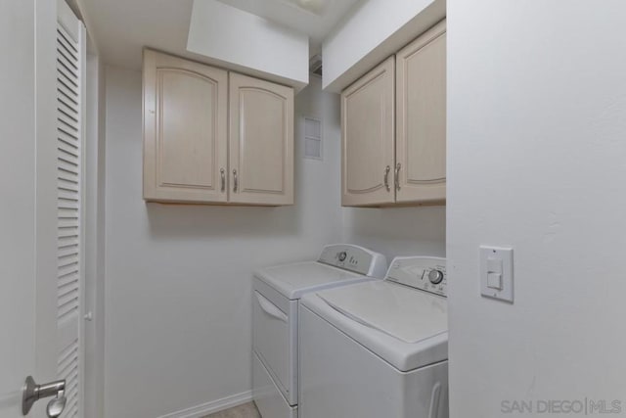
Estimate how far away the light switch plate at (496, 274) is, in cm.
60.9
